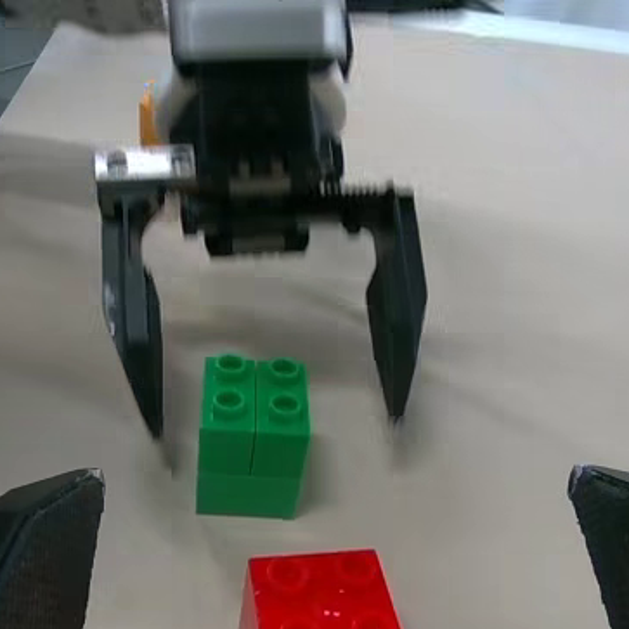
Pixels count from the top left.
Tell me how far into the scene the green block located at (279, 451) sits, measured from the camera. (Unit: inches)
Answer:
7.7 inches
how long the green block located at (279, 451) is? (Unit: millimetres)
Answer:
37 millimetres
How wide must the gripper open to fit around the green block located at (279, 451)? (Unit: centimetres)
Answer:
1.5 centimetres
